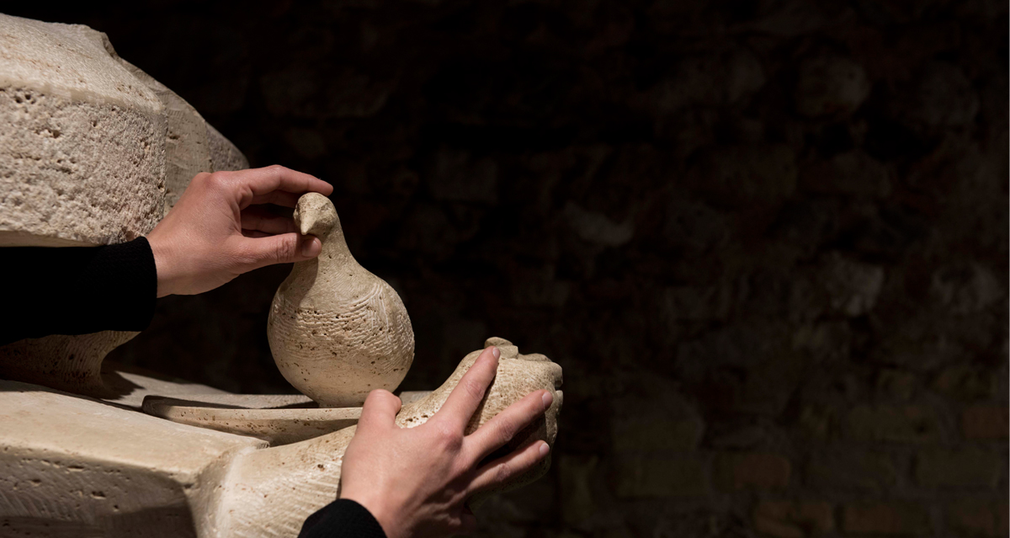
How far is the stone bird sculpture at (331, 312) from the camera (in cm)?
96.0
